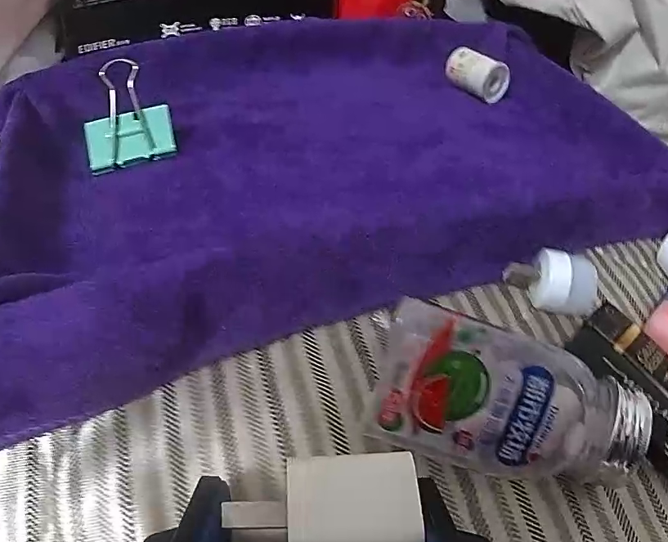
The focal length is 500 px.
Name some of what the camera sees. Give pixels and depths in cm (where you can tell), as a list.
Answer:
- purple towel [291, 203]: 20.9 cm
- clear bottle [495, 405]
- small white cap [562, 279]: 16.9 cm
- teal binder clip [128, 142]: 22.1 cm
- white plug charger [356, 521]: 9.1 cm
- black-gold box [664, 416]: 13.9 cm

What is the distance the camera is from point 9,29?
268 millimetres

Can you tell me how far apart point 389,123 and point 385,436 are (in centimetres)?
18.7

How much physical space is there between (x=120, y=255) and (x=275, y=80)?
0.549ft

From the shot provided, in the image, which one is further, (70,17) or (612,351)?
(70,17)

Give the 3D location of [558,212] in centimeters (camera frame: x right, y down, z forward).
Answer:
(8.6, -2.5, 17.9)

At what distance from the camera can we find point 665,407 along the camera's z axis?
14.2cm

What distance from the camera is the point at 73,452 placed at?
0.127 meters

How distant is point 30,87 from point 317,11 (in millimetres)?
227

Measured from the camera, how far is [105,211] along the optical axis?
19.9 centimetres

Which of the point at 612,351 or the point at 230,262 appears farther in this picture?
the point at 612,351

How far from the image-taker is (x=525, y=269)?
0.589ft

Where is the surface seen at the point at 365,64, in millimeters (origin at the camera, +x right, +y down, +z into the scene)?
(21, -139, 318)

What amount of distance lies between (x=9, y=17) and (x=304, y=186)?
257 mm

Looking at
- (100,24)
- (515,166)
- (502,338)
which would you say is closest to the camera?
(502,338)

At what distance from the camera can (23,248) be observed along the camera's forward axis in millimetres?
152

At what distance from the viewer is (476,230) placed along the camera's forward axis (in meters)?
0.165

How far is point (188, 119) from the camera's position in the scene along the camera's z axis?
0.845 ft
